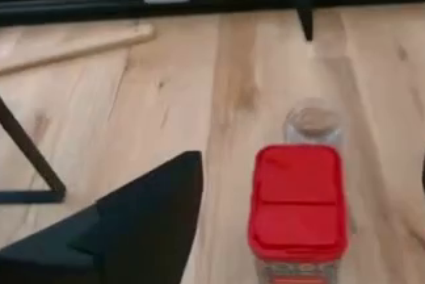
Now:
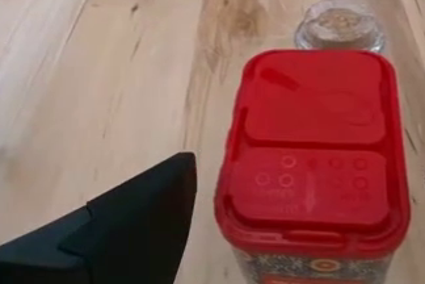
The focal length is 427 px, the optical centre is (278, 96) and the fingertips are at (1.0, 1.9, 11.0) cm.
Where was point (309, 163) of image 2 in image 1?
[295, 213]
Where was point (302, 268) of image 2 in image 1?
[293, 270]
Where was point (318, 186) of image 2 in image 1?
[300, 225]
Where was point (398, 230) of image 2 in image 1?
[342, 248]
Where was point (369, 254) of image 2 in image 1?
[328, 260]
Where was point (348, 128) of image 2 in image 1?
[315, 193]
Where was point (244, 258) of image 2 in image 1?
[263, 266]
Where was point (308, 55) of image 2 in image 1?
[293, 148]
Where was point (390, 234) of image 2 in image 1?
[338, 250]
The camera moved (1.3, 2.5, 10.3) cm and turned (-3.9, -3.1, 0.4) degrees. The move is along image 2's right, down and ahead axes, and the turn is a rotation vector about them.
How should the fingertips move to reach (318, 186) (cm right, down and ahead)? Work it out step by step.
Same point in image 1: (300, 225)
Lens distortion: small
With the camera's turn undone = (300, 225) rotated by (3.9, 3.1, -0.4) degrees = (323, 194)
Disparity in y = 194 - 186 = 8 px, too small to triangulate
Depth by eye ≈ 10.3 cm
Right of the camera = (x - centre x) × depth / focal length = (318 - 278) × 10.3 / 427 = 1.0 cm
Down from the camera = (y - centre y) × depth / focal length = (186 - 96) × 10.3 / 427 = 2.2 cm
From the fingertips = (right, down, depth) - fingertips = (1.0, 2.2, 10.3) - (1.0, 1.9, 11.0) = (0.0, 0.3, -0.7) cm
If I closed now, would that point be between the fingertips? yes
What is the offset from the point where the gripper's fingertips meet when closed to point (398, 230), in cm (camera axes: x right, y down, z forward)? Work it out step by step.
Same point in image 1: (342, 248)
Lens distortion: small
With the camera's turn undone = (342, 248) rotated by (3.9, 3.1, -0.4) degrees = (365, 217)
Disparity in x = 365 - 398 = -33 px
Pixels from centre = 365 - 278 = 87 px
Depth = (focal length × move right - pixels from centre × move ahead) / disparity = (427 × 1.3 - 87 × 10.3) / (-33) = (555.1 - 896.1) / (-33) = -341 / (-33) = 10.3 cm
Right of the camera = (x - centre x) × depth / focal length = (398 - 278) × 10.3 / 427 = 2.9 cm
Down from the camera = (y - centre y) × depth / focal length = (230 - 96) × 10.3 / 427 = 3.2 cm
From the fingertips = (right, down, depth) - fingertips = (2.9, 3.2, 10.3) - (1.0, 1.9, 11.0) = (1.9, 1.3, -0.7) cm
If I closed now, would that point be between the fingertips? maybe
